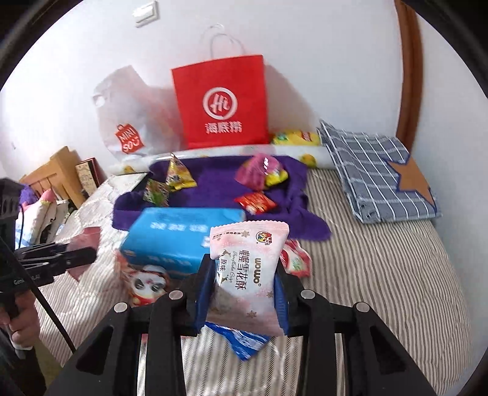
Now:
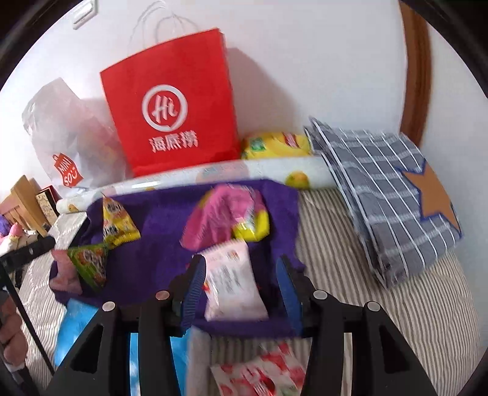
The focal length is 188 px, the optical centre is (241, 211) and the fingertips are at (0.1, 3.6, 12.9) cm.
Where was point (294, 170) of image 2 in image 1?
[306, 153]
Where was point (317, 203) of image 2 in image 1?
[320, 176]
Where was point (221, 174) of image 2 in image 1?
[256, 150]
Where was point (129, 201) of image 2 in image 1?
[187, 163]
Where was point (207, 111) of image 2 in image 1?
[249, 109]
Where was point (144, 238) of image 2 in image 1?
[199, 186]
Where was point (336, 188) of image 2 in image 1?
[335, 168]
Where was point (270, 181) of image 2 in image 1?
[290, 158]
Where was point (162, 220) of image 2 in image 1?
[212, 177]
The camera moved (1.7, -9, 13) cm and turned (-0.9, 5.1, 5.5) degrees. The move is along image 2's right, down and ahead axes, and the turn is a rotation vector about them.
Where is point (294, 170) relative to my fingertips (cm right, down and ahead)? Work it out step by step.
Same point in image 1: (306, 153)
Lens distortion: too large to triangulate
Depth by eye ≈ 28.6 cm
Right of the camera ≈ 8.5 cm
Down from the camera ≈ -6.5 cm
Offset = (right, down, depth) − fingertips = (8.5, -6.5, 28.6) − (0.1, 3.6, 12.9) = (8.4, -10.1, 15.7) cm
Between the fingers? no
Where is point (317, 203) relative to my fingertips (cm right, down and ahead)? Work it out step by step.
Same point in image 1: (320, 176)
Lens distortion: too large to triangulate
Depth by eye ≈ 28.2 cm
Right of the camera ≈ 12.1 cm
Down from the camera ≈ -1.3 cm
Offset = (right, down, depth) − fingertips = (12.1, -1.3, 28.2) − (0.1, 3.6, 12.9) = (12.0, -4.9, 15.3) cm
Between the fingers? no
